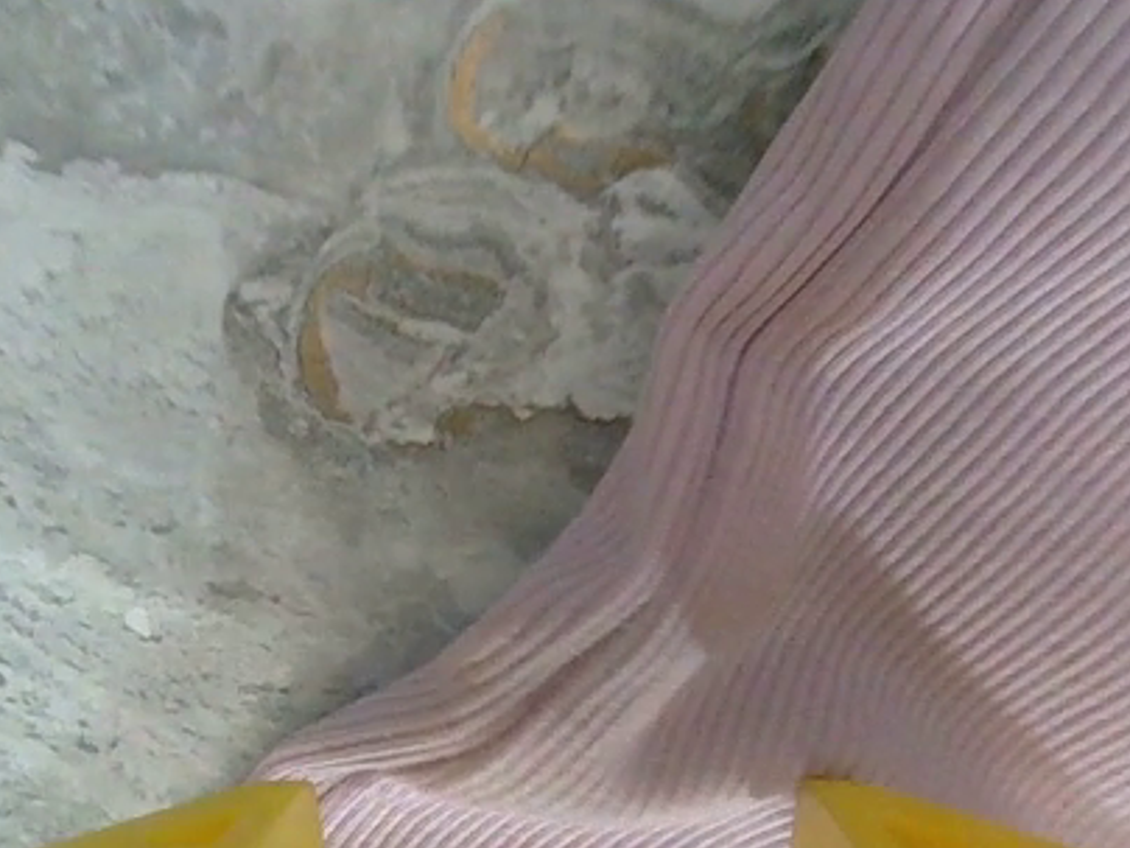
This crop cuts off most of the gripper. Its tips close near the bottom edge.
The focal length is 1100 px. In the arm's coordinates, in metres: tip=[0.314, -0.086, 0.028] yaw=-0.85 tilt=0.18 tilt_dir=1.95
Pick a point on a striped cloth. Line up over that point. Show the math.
Striped cloth: pixel (1008, 505)
Where the gripper would land: (573, 763)
Gap right in the image ≈ 0.034 m
Gap up in the image ≈ 0.028 m
Image right, in the arm's axes = (cos(yaw), sin(yaw)) = (cos(-0.85), sin(-0.85)) = (0.660, -0.751)
Image up, in the arm's axes = (-sin(yaw), cos(yaw)) = (0.751, 0.660)
Move = gap right × image right + gap up × image up = 0.034 × (0.660, -0.751) + 0.028 × (0.751, 0.660) = (0.043, -0.007) m
Goal = tip + move = (0.314, -0.086) + (0.043, -0.007) = (0.357, -0.093) m
Length of the move = √(0.043² + (-0.007)²) = 0.044 m
Lined up to begin with (within 0.02 m)? 0.044 ≥ 0.02, so no
